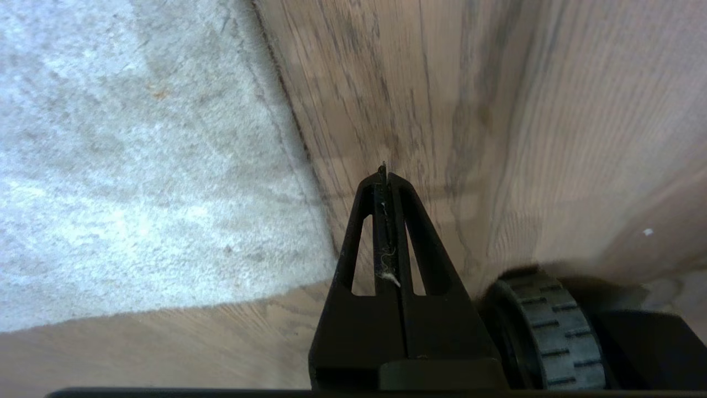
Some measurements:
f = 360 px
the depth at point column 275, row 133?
209mm.
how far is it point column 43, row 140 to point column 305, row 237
175mm.
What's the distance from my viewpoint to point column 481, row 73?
201mm.
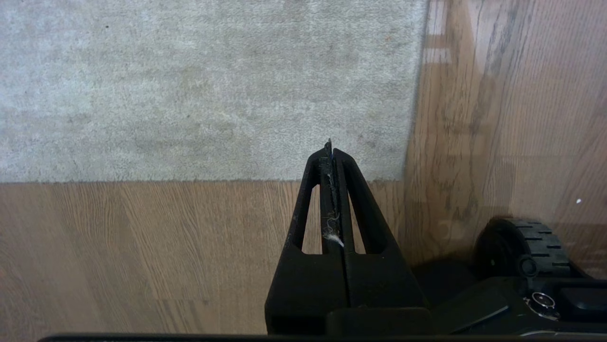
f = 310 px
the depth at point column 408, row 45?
418mm.
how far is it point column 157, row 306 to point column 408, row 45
694mm.
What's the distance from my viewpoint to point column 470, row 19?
410mm.
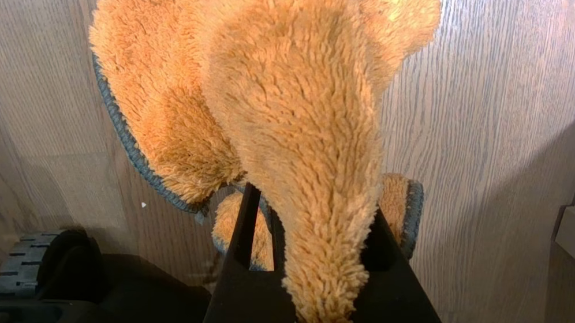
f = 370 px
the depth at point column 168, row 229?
528mm.
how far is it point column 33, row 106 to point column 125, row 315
289mm.
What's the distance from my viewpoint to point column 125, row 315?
446mm.
